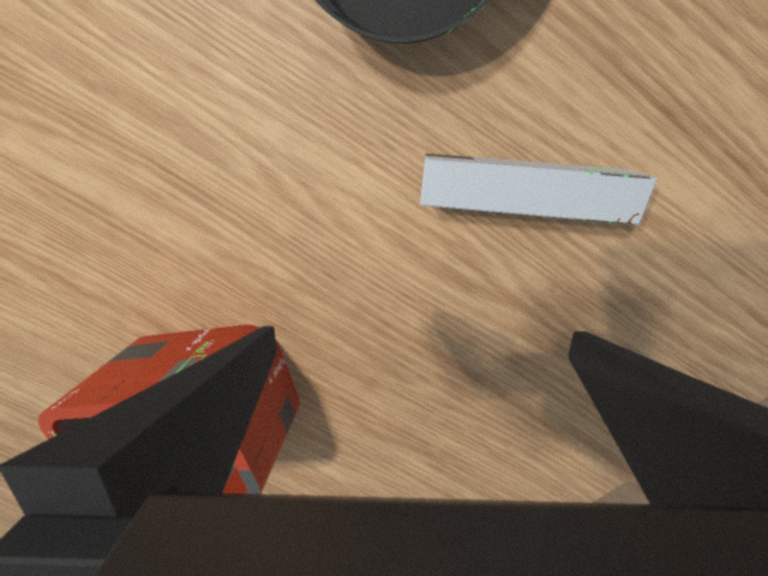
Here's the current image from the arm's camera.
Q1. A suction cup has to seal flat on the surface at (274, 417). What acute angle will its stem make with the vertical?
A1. Approx. 90 degrees.

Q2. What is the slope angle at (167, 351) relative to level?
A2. Approx. 90 degrees.

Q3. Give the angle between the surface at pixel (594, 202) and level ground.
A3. Approx. 0 degrees.

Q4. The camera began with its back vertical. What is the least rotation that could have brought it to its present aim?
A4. Approx. 63 degrees.

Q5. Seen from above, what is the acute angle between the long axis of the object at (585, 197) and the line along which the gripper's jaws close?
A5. Approx. 4 degrees.

